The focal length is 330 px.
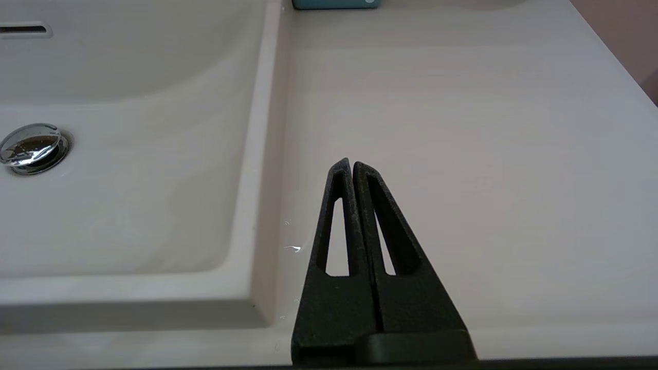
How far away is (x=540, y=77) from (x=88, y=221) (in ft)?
1.656

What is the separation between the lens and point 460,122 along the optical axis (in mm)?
330

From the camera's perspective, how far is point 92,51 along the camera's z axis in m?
0.391

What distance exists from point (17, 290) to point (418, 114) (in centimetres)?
33.2

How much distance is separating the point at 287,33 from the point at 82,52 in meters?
0.249

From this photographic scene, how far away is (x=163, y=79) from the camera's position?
0.410 meters

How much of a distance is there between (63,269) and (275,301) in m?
0.217

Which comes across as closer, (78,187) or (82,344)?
(82,344)

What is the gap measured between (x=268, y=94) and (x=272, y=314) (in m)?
0.175

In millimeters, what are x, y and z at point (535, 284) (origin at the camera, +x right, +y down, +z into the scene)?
(152, 73, 243)

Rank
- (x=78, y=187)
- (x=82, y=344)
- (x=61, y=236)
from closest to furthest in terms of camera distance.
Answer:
(x=82, y=344) → (x=61, y=236) → (x=78, y=187)

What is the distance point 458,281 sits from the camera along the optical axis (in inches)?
9.67

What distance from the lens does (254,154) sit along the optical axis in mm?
246

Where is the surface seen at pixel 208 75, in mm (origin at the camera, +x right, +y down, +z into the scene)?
(-149, -135, 405)

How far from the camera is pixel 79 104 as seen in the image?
0.426 meters

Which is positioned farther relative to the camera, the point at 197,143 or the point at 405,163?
the point at 197,143

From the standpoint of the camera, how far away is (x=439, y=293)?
76mm

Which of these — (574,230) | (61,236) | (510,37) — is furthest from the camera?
(510,37)

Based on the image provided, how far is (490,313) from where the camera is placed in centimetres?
23.2

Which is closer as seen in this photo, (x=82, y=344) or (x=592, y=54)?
(x=82, y=344)

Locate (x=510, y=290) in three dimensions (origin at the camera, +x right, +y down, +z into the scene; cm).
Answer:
(13.2, 7.7, 24.1)

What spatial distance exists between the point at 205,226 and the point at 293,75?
7.47 inches

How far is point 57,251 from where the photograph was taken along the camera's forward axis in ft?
1.038
